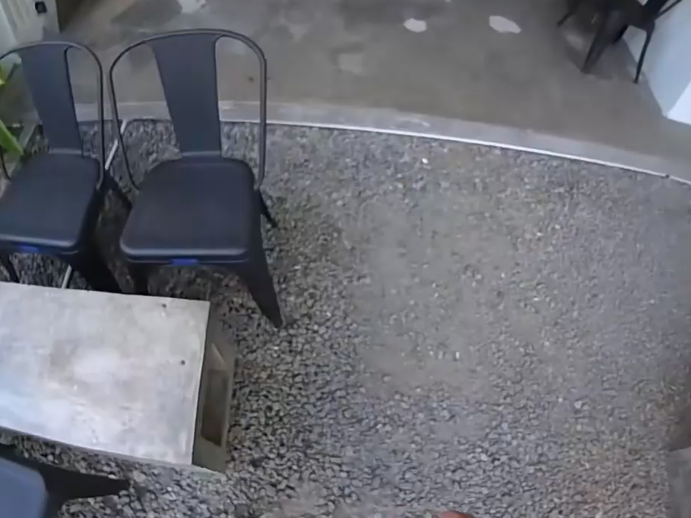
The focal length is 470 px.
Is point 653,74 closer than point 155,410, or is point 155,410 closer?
point 155,410

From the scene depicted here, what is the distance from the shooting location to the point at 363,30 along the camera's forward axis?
6.614 ft

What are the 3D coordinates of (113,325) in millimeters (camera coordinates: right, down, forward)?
(-554, 161, 1015)

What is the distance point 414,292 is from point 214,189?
0.78 metres

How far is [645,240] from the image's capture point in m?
1.81

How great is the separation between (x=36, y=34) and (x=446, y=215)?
2.23m

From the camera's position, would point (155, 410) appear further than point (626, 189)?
No

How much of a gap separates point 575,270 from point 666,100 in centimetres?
119.1

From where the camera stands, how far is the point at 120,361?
976 mm

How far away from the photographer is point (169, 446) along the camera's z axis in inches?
35.65

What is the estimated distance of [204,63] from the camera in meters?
1.17

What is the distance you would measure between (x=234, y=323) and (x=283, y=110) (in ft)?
3.16

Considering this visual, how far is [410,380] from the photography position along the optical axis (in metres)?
1.49

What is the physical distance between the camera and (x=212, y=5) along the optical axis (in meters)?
2.12

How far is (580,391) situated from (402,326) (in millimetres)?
701

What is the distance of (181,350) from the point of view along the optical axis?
1014mm

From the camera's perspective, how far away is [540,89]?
6.342ft

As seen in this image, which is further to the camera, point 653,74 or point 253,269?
point 653,74

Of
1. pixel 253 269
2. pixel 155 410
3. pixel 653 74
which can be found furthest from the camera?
pixel 653 74

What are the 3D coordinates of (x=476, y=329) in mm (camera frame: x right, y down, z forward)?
(460, 244, 1582)

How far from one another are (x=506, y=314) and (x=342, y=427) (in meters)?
0.70

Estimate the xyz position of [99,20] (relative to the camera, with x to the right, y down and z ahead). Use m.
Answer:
(-1.320, -1.302, 2.045)

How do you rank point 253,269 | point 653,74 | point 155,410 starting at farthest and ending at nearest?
1. point 653,74
2. point 253,269
3. point 155,410
